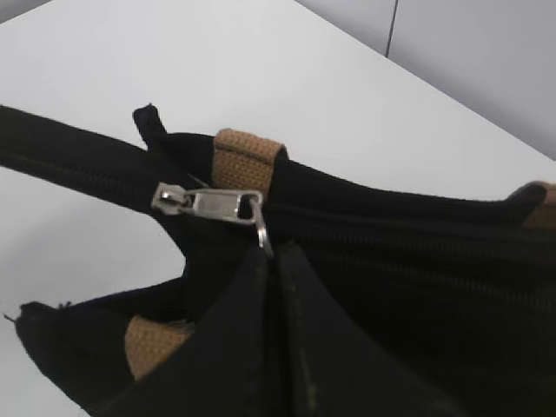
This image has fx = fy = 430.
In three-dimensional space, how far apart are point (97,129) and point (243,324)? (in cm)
roughly 42.0 cm

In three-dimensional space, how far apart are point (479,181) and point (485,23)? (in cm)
roughly 14.6 cm

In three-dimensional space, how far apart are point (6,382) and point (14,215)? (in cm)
roughly 14.9 cm

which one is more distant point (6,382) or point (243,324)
The more distant is point (6,382).

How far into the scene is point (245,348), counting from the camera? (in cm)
Roughly 7.2 cm.

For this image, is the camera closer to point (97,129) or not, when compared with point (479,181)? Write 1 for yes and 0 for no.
0

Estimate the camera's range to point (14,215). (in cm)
39.0 cm or so.

